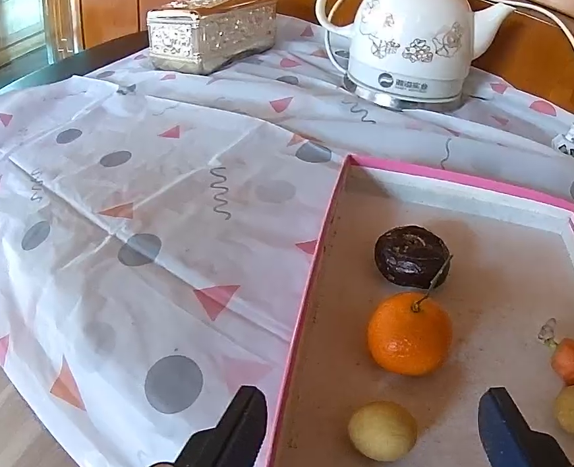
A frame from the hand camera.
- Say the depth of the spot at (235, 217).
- 28 cm.
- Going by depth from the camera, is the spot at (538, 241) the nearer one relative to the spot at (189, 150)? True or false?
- True.
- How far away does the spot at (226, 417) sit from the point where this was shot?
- 10 cm.
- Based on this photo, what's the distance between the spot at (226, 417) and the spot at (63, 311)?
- 18 cm.
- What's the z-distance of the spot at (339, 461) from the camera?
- 15 cm.
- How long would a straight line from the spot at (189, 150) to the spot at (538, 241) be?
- 30 cm.
